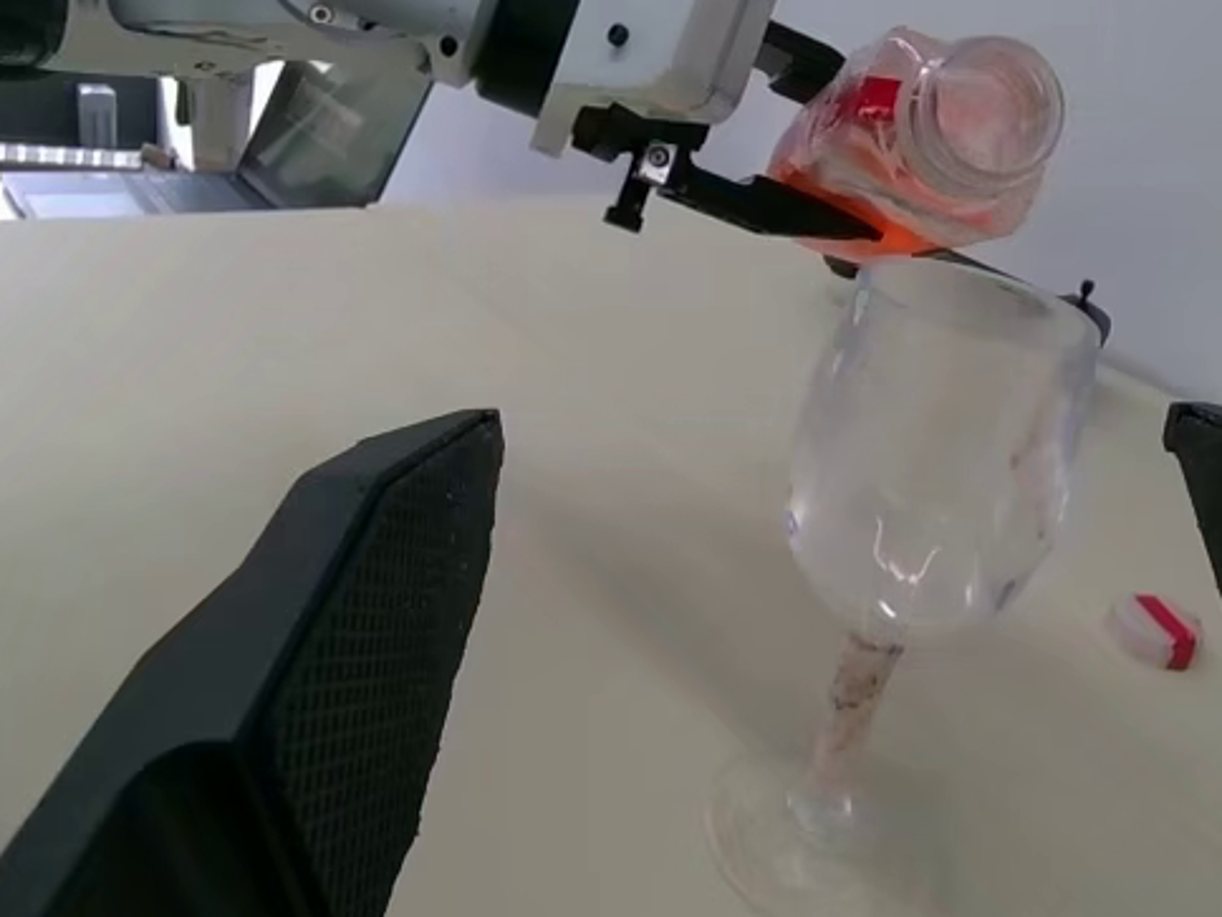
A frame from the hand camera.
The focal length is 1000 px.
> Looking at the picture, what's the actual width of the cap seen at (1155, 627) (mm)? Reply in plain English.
The cap seen at (1155, 627) is approximately 38 mm in width.
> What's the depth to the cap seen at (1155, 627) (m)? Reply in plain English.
The z-distance from the camera to the cap seen at (1155, 627) is 0.405 m.
